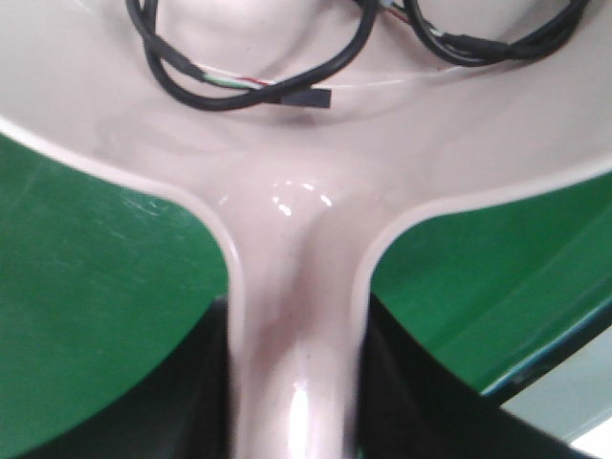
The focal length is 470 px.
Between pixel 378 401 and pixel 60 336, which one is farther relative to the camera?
pixel 60 336

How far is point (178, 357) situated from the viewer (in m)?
0.08

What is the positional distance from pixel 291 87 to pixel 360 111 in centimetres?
3.2

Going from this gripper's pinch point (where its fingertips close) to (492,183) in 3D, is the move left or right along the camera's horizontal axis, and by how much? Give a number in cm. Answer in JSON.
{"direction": "right", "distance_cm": 4.0}

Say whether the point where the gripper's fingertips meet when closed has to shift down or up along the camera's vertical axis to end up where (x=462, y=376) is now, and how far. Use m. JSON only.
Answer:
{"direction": "down", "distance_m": 0.048}

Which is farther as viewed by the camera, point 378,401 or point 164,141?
point 164,141

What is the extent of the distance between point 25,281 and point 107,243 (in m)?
0.05

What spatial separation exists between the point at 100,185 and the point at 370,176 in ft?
0.39

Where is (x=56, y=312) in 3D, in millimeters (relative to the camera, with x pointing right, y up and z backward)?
(-112, -50, -229)

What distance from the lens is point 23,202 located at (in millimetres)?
201

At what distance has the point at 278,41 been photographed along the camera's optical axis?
0.516 ft

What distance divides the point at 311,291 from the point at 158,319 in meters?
0.14

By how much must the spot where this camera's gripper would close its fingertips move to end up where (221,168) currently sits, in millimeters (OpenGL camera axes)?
(-19, 41, -5)

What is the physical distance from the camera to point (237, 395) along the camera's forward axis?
0.07 meters

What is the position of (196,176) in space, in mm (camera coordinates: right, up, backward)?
(-23, 8, -113)

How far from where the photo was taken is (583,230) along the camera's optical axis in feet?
0.60

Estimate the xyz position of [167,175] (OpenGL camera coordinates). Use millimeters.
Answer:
(-27, 7, -103)

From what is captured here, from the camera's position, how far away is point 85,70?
12.0 cm

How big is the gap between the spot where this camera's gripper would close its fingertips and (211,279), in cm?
9.7

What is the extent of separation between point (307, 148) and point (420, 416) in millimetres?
89

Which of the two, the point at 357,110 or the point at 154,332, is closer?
the point at 357,110

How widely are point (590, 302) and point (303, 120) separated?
144 mm

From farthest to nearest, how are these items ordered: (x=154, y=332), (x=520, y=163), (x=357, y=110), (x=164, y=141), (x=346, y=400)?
(x=154, y=332) > (x=357, y=110) > (x=164, y=141) > (x=520, y=163) > (x=346, y=400)

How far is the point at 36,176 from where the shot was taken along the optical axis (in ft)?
0.64

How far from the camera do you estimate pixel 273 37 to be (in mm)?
157

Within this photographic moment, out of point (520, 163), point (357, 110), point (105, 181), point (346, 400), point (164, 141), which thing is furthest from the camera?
point (105, 181)

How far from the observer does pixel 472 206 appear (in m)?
0.09
